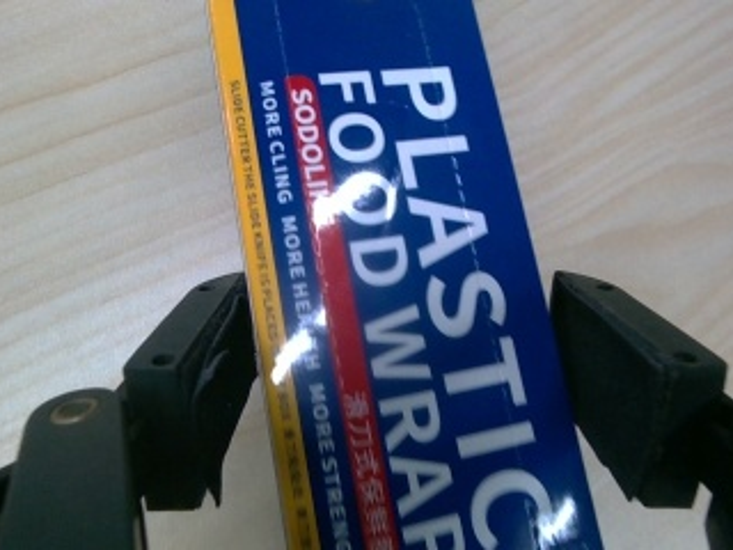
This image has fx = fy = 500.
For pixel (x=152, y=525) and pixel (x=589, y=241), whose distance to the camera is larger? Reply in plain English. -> From the camera's viewpoint, the farther of pixel (x=152, y=525) and pixel (x=589, y=241) is pixel (x=589, y=241).
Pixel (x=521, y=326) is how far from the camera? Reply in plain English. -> The z-distance from the camera to pixel (x=521, y=326) is 86 mm.
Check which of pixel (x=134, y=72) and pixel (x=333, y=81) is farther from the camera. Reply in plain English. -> Of the pair pixel (x=134, y=72) and pixel (x=333, y=81), the one farther out is pixel (x=134, y=72).
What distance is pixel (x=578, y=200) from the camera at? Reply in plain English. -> Judging by eye, pixel (x=578, y=200) is 154 mm from the camera.
